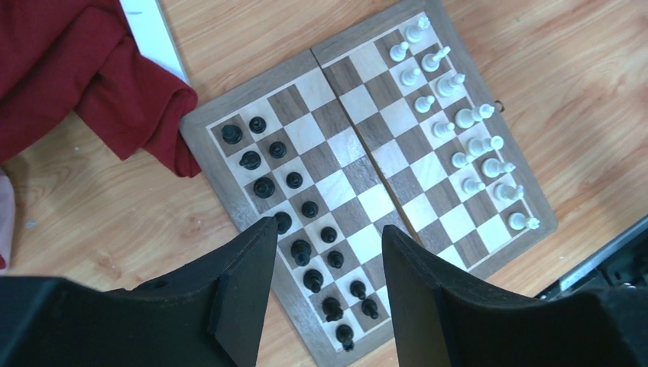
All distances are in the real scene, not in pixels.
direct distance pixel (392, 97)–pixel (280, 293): 220 mm
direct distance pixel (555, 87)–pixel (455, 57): 139 mm
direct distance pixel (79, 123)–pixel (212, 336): 339 mm
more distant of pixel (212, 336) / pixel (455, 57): Pixel (455, 57)
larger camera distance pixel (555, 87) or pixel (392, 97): Pixel (555, 87)
